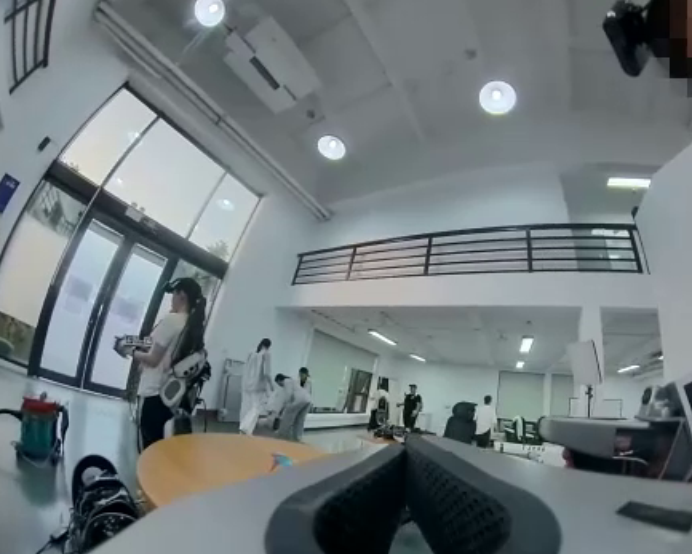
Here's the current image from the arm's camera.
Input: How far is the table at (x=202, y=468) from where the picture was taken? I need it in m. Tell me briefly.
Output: It's roughly 0.64 m from the lens.
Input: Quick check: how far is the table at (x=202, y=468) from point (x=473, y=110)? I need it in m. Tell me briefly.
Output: Approximately 5.12 m.
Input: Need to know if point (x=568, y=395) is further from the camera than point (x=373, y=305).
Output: Yes
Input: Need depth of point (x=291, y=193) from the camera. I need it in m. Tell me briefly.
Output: Depth: 5.18 m.
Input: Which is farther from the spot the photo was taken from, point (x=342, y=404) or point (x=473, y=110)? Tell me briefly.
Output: Point (x=342, y=404) is the farther one.
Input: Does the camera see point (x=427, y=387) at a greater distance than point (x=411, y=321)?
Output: Yes
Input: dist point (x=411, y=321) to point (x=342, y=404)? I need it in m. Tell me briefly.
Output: I'd say 3.38 m.
